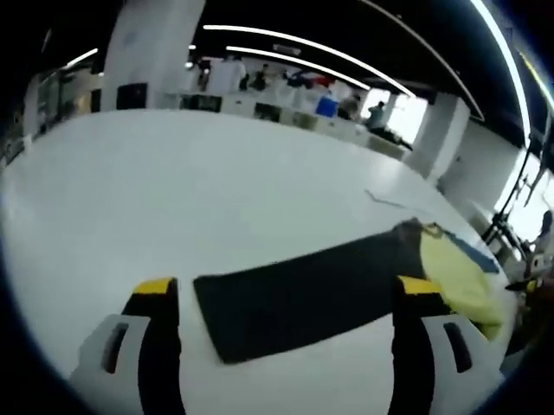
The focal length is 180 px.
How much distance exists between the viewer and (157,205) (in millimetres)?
212

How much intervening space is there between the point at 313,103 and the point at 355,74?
14.326 ft

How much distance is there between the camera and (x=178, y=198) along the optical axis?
236 millimetres

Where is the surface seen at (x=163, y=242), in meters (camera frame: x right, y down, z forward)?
(-0.136, 0.044, 0.171)

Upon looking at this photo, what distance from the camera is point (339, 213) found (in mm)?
314

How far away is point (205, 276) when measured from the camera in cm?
15.8

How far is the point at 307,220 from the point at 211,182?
169 mm

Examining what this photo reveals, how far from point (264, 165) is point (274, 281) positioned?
273 millimetres

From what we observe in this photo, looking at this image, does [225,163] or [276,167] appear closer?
[225,163]

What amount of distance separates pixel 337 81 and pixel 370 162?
5847 mm

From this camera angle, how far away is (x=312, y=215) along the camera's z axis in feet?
0.947

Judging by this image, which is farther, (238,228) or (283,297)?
(238,228)

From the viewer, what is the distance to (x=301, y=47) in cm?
403.2

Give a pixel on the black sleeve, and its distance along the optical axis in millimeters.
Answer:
[302, 290], 175 millimeters

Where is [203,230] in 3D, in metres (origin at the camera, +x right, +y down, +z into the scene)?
(-0.097, 0.033, 0.206)

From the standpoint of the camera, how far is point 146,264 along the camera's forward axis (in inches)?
5.60

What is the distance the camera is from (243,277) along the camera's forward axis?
0.170 m

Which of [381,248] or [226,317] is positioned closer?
[226,317]
